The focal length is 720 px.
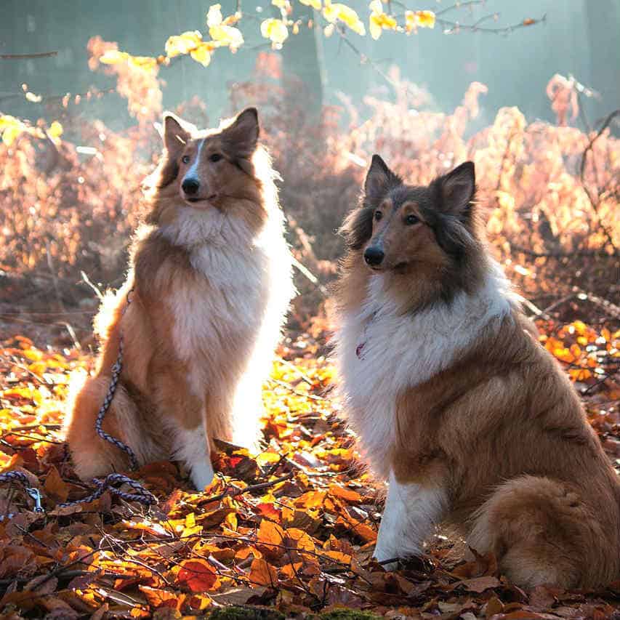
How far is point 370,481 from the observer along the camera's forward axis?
468cm

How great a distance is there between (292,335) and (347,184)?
455cm

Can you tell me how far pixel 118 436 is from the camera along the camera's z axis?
495 cm

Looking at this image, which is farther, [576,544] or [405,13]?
[405,13]

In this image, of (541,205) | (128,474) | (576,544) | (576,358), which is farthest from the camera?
(541,205)

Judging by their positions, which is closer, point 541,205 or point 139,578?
point 139,578

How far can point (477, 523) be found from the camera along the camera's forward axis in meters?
3.51

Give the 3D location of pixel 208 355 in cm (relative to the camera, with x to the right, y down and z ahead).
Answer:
(-71, 31, 505)

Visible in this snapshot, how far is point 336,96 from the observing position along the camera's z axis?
25.3 meters

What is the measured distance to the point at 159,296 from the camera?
16.3ft

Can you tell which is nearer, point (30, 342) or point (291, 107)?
point (30, 342)

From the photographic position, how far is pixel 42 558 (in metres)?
3.12

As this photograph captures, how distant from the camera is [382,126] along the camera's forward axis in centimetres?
1564

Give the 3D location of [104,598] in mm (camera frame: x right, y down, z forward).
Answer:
(-814, 1142, 2861)

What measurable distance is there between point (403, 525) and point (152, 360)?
7.34 feet

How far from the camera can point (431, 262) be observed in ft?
12.5

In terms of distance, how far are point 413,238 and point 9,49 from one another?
1781cm

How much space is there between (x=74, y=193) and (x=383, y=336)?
33.6 ft

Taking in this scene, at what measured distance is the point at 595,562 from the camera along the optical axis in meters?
3.34

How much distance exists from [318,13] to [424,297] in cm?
1559

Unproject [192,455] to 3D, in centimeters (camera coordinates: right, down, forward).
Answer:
(-82, 101, 501)

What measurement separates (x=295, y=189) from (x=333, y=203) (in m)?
0.85

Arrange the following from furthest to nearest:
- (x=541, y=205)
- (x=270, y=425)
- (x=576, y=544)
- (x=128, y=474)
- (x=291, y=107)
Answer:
(x=291, y=107) > (x=541, y=205) > (x=270, y=425) > (x=128, y=474) > (x=576, y=544)
